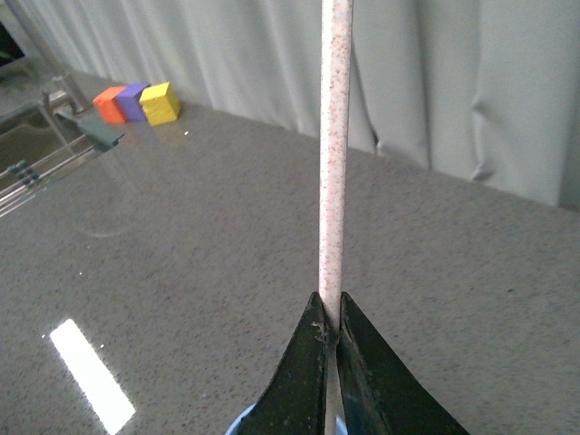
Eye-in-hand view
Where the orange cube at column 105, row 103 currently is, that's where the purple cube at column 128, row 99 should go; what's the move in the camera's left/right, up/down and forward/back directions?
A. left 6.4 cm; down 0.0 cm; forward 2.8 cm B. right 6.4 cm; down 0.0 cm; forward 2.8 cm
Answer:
A
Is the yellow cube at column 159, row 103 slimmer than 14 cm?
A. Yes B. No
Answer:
A
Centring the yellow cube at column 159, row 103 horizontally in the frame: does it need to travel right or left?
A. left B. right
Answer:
B
